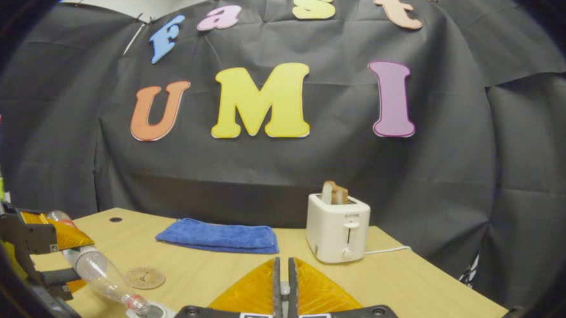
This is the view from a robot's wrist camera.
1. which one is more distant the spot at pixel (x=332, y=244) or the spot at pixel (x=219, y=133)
spot at pixel (x=219, y=133)
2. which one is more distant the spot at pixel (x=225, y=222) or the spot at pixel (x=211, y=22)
spot at pixel (x=211, y=22)
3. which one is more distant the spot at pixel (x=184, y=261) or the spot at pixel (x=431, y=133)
spot at pixel (x=431, y=133)
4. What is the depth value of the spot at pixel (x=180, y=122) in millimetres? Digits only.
706
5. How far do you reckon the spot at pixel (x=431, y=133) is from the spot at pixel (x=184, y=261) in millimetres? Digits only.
808
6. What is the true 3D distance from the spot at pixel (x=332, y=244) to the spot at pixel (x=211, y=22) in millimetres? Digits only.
1176
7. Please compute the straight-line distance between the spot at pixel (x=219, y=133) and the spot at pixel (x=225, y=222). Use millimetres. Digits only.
355
